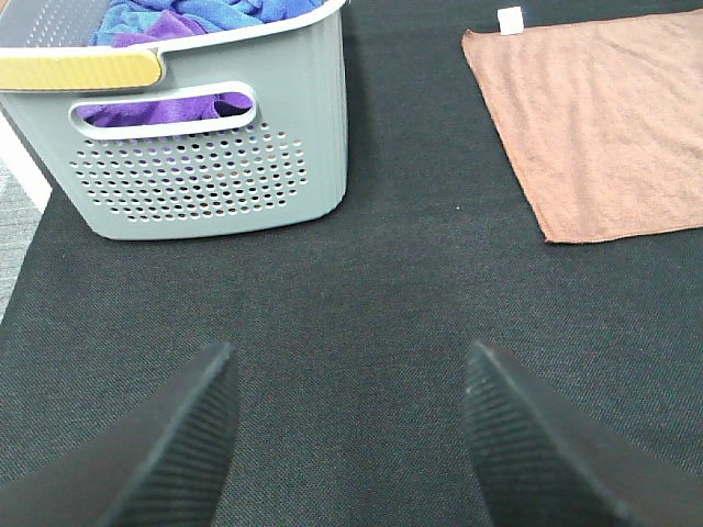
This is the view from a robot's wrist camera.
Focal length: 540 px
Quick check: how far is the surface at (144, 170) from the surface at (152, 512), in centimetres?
36.8
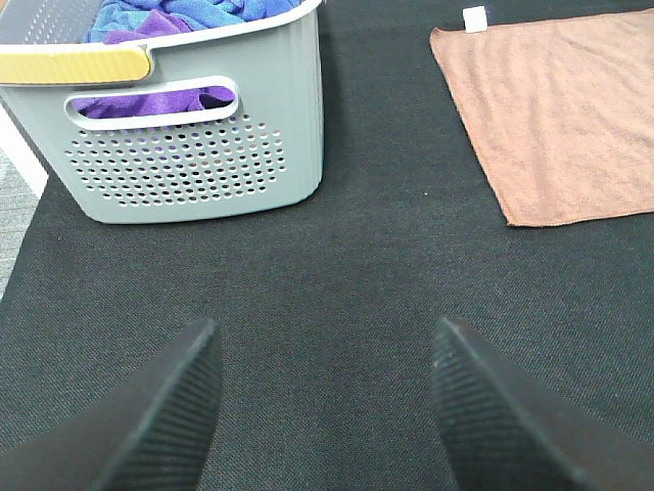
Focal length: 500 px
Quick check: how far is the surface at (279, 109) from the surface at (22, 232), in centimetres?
30.4
